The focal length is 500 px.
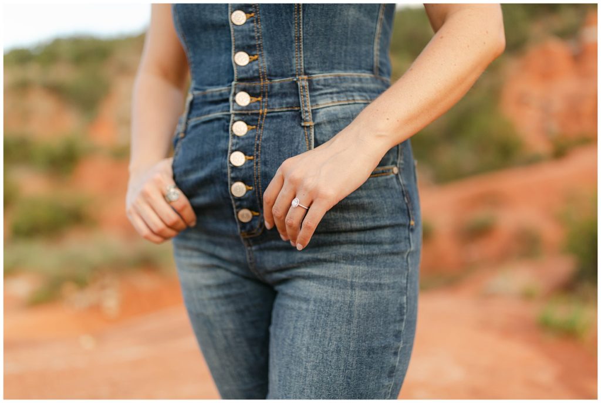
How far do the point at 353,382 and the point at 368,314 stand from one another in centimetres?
13

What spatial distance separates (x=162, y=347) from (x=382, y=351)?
4928mm

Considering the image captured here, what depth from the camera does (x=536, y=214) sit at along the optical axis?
11555 millimetres

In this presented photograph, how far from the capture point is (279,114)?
1.03 metres

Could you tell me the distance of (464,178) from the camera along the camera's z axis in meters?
15.9

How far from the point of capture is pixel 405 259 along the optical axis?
1.02m

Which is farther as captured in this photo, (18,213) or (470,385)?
(18,213)

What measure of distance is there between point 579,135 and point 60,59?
2005 cm

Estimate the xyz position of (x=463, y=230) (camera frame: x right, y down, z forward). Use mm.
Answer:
(3769, 679, 11609)

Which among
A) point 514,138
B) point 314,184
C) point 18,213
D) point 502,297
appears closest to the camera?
point 314,184

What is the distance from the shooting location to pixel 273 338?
1.07 m

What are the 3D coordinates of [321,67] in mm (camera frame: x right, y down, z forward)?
(44, -278, 1038)

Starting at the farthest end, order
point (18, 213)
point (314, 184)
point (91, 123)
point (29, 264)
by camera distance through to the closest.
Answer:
point (91, 123)
point (18, 213)
point (29, 264)
point (314, 184)

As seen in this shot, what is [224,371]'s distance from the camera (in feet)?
4.09

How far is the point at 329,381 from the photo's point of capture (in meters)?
0.97

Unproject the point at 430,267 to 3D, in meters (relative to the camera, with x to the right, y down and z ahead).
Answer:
(2.90, 1.48, 11.17)

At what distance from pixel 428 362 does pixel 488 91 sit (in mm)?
15903

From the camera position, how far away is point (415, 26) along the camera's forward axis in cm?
2123

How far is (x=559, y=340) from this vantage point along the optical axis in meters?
5.16

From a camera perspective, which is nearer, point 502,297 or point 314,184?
point 314,184

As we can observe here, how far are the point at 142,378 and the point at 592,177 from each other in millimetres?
11171

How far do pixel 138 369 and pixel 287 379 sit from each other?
4.46 m

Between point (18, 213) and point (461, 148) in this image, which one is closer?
point (18, 213)
